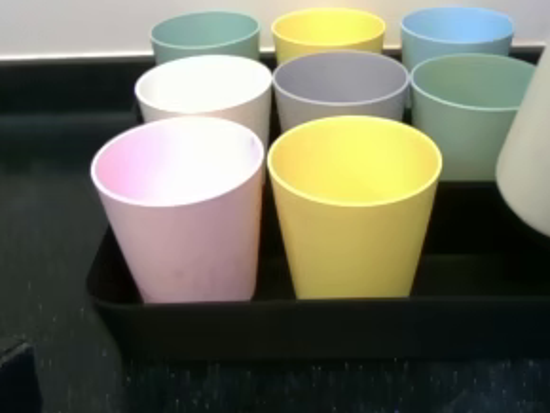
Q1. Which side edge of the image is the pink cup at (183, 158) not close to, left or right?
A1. right

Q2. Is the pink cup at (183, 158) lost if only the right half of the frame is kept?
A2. yes

